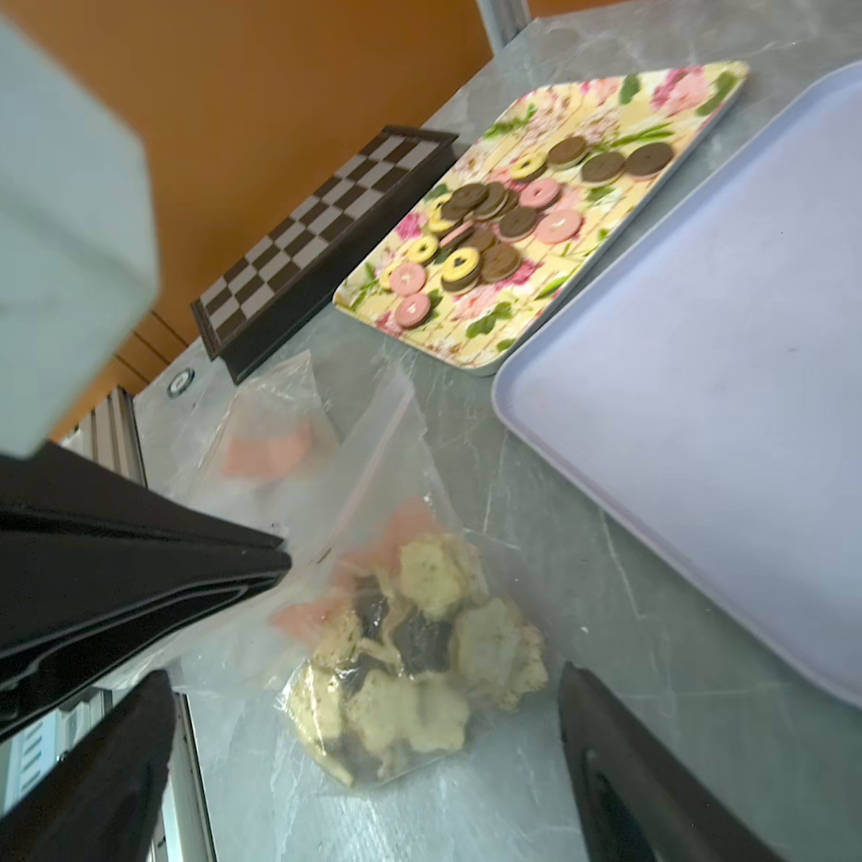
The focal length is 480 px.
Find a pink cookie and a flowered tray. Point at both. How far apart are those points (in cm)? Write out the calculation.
Pink cookie: pixel (562, 223), depth ≈ 36.5 cm
Flowered tray: pixel (643, 109), depth ≈ 39.9 cm
Gap in the image plane ≈ 12.9 cm
Depth gap = 39.9 - 36.5 = 3.4 cm
Straight-line distance = √(gap in the image plane² + depth gap²) = √(12.9² + 3.4²) = 13.3 cm
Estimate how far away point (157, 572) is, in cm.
11.1
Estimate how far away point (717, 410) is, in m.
0.232
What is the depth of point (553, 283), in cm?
34.0
